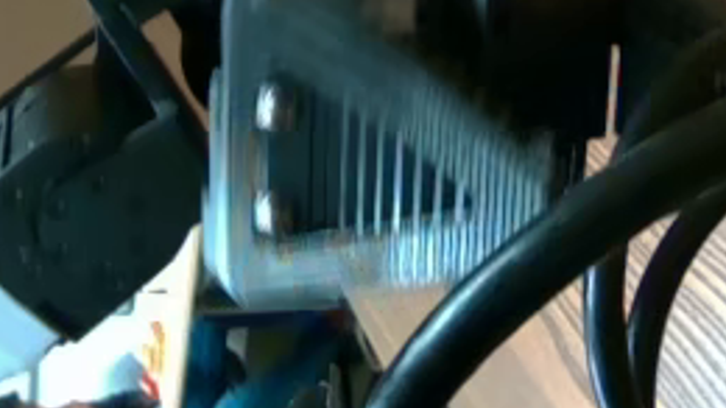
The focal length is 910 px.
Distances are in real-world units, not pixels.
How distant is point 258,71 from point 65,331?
144mm

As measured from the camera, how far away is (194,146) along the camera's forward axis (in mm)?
263

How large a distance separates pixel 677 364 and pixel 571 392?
9.0 centimetres

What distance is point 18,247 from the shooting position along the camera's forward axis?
0.263 m

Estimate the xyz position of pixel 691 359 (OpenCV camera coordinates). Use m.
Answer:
(0.146, 0.068, 0.410)

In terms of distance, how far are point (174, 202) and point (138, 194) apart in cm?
1.1

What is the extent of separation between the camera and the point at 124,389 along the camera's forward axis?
2.620m

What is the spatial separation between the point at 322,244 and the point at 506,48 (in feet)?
0.235

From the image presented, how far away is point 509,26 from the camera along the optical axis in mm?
210

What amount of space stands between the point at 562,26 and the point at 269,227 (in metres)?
0.091

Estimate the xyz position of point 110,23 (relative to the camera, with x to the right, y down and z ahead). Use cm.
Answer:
(-7.3, -5.2, 25.9)

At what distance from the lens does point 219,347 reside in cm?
261.7

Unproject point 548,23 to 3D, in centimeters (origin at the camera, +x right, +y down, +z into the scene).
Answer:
(4.5, -4.3, 21.4)

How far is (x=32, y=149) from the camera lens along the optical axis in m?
0.251

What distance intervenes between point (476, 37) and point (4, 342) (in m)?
0.169

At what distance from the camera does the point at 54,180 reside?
0.842 ft

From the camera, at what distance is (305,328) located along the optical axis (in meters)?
2.649

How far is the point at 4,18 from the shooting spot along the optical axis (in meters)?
0.807
